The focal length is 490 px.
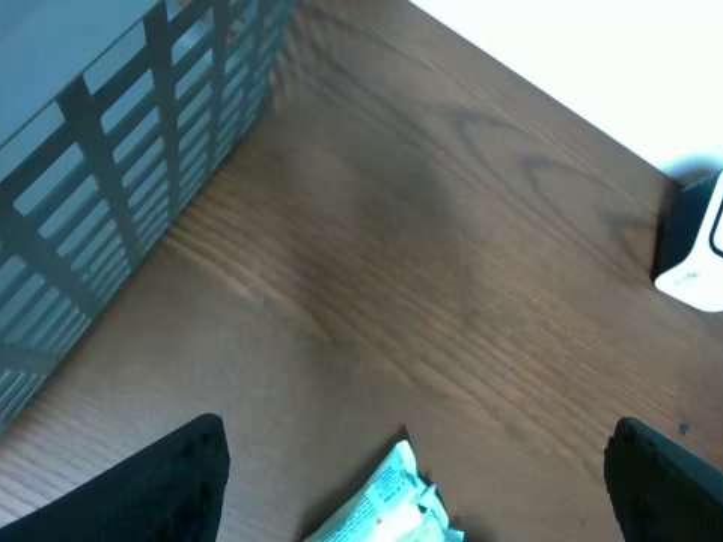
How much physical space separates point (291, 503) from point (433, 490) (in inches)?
4.00

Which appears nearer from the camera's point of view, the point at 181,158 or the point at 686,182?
the point at 181,158

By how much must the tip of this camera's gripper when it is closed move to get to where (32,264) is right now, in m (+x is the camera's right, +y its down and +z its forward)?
(-0.124, -0.036, 0.089)

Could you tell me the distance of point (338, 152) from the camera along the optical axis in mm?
429

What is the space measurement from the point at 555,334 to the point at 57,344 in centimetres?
37.1

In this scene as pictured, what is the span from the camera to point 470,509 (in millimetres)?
368

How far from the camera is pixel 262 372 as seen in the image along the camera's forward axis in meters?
0.363

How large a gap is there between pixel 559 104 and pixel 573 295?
21.6cm

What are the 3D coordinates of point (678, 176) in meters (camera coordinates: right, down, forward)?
(0.362, -0.108, 0.522)

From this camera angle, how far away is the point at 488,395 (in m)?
0.398

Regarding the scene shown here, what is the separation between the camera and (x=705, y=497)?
6.0 cm

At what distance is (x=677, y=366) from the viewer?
1.485ft

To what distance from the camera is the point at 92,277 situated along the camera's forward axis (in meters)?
0.254

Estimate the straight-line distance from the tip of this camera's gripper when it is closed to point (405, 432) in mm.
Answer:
294

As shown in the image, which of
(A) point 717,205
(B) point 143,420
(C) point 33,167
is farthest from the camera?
(A) point 717,205

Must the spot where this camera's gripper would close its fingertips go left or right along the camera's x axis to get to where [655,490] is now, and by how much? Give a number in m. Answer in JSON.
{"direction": "right", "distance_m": 0.037}

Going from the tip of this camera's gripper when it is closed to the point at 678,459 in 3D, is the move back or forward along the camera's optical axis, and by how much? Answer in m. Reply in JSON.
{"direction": "back", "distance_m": 0.026}

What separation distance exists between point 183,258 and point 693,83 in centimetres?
47.8

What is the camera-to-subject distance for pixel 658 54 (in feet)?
1.391

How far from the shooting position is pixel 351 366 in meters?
0.379

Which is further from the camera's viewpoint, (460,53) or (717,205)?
(460,53)

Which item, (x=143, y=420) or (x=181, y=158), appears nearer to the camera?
(x=181, y=158)

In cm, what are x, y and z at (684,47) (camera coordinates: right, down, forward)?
(29.0, -20.1, 40.8)

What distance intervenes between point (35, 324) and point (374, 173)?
0.280m

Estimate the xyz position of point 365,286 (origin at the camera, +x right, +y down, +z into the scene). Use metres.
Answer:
(0.004, 0.013, 0.400)

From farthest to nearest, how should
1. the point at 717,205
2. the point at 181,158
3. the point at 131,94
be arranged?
the point at 717,205, the point at 181,158, the point at 131,94

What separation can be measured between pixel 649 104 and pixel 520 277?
9.10 inches
